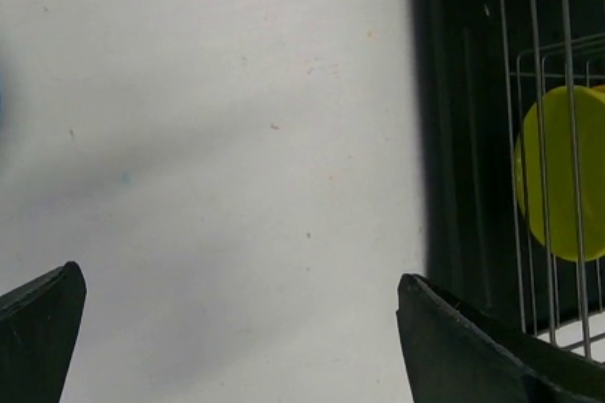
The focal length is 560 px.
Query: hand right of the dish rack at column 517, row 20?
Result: Nope
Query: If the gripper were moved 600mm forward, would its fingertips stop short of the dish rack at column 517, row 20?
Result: Nope
